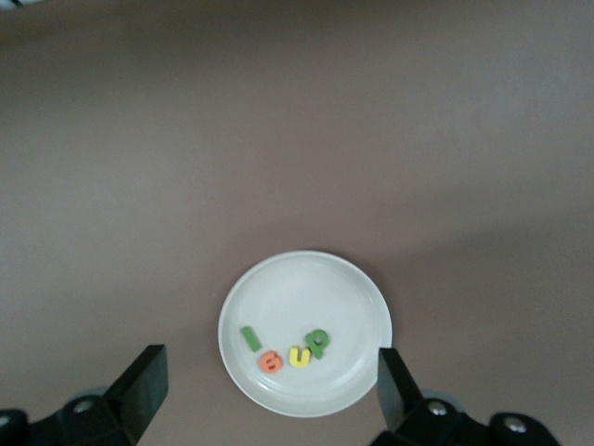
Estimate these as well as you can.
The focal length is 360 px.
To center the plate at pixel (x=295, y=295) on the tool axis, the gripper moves 0.9 cm to the right and 5.3 cm down.
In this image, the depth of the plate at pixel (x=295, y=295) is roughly 42.4 cm.
